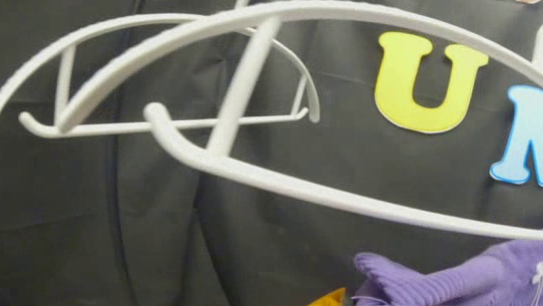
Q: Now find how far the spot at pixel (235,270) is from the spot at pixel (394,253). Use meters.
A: 0.53 m
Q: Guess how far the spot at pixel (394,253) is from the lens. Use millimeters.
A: 815 mm
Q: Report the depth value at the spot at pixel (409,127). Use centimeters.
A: 84 cm
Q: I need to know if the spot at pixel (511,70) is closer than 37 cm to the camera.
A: no
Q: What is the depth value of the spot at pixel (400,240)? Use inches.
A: 32 in
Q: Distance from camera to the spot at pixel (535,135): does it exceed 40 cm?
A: yes
